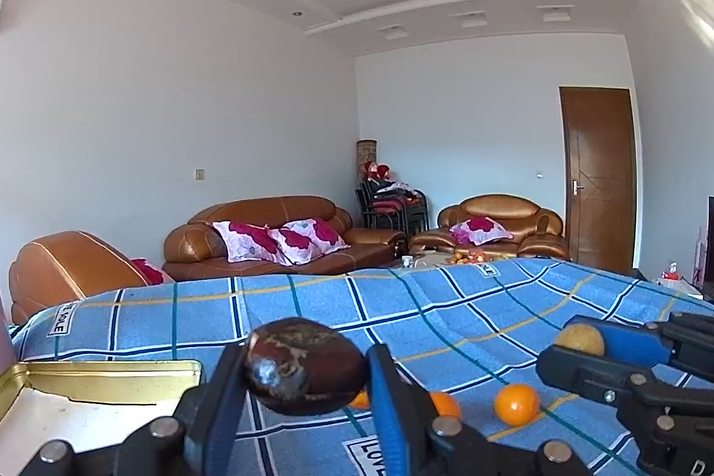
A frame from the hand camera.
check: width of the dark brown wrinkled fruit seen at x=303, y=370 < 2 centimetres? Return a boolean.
false

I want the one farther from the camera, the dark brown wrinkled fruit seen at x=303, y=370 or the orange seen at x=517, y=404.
In terms of distance to the camera, between the dark brown wrinkled fruit seen at x=303, y=370 and the orange seen at x=517, y=404 the larger belongs to the orange.

